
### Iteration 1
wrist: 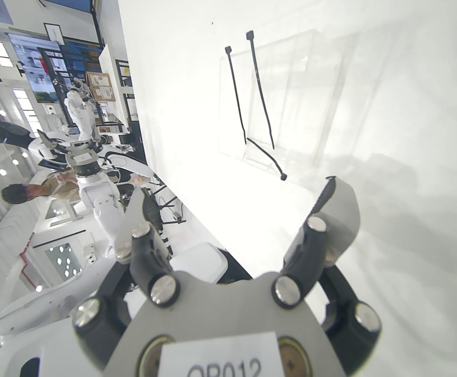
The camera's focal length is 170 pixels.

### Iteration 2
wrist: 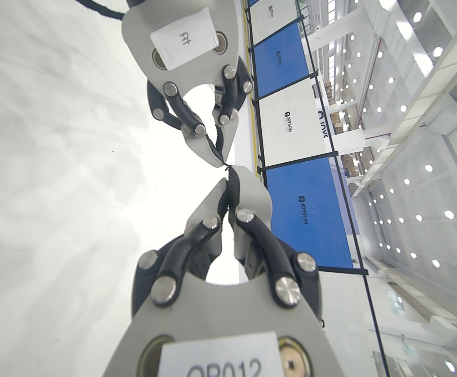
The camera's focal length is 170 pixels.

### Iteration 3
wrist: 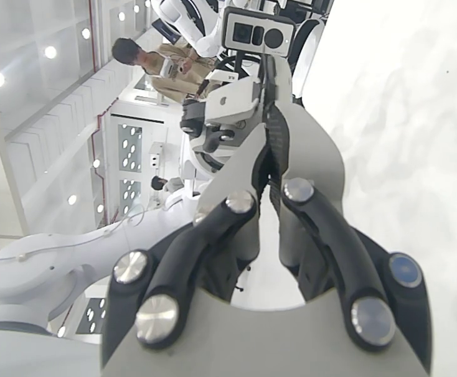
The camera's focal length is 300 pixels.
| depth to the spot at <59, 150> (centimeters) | 509.8 |
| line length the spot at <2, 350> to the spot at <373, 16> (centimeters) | 62.4 |
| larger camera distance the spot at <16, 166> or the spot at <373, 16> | spot at <16, 166> |
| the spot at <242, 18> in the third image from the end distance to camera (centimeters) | 17.0 |
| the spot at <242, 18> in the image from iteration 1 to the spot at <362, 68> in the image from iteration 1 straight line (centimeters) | 13.7 |
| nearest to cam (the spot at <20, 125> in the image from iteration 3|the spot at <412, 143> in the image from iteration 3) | spot at <412, 143> in the image from iteration 3 |
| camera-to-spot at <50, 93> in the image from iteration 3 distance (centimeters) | 489.1 |
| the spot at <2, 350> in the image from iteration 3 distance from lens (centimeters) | 43.1 |
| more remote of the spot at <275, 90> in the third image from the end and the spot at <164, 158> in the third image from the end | spot at <164, 158> in the third image from the end |
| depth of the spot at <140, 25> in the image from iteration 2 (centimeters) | 9.3 |
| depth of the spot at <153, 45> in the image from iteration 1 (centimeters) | 37.0 |
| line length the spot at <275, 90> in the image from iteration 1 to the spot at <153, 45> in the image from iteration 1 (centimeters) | 37.7 |
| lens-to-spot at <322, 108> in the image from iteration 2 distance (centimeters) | 231.7 |
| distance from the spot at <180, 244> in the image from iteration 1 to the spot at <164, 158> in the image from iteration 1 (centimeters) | 328.8 |
